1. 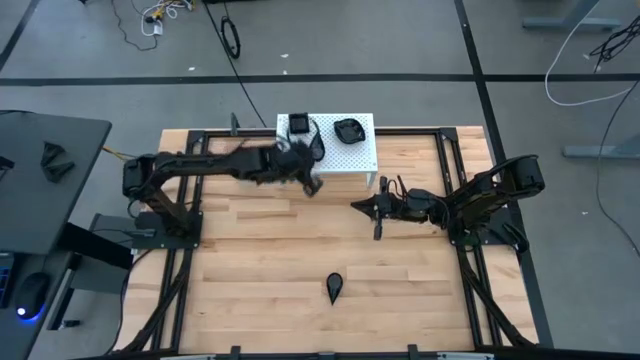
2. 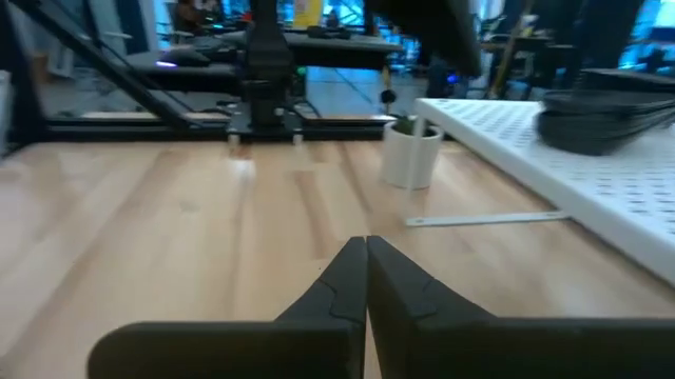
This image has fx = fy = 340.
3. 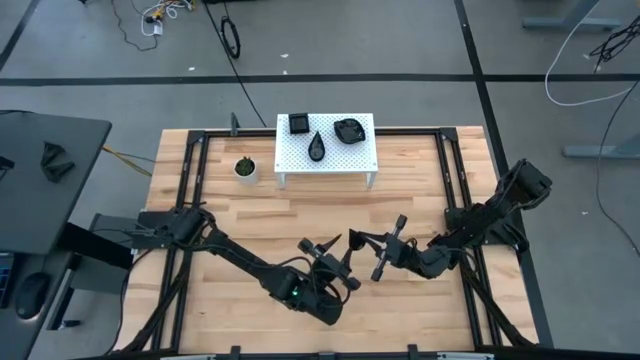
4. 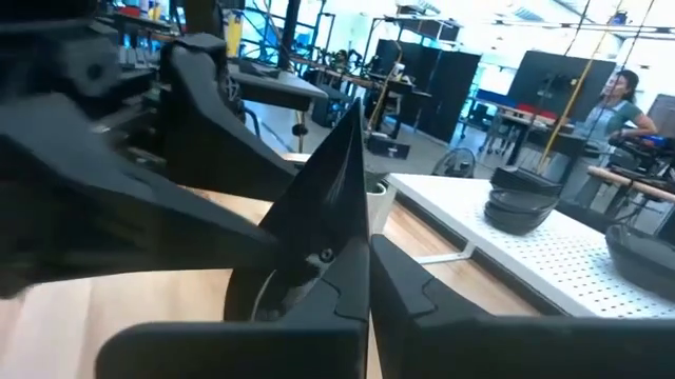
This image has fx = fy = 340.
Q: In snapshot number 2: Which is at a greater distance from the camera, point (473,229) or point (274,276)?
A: point (473,229)
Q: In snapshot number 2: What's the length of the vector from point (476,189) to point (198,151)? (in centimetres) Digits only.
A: 42.1
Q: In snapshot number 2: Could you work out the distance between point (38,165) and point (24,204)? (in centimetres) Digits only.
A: 11.7
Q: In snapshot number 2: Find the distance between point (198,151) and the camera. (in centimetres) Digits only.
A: 53.5
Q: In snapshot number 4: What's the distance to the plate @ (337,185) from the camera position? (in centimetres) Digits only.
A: 11.2
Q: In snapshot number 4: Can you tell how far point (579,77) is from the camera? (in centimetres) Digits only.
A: 229.2
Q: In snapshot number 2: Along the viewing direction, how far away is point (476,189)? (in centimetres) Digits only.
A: 47.7
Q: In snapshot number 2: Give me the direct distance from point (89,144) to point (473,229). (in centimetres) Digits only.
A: 58.1
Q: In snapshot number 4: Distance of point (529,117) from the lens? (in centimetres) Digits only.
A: 268.8
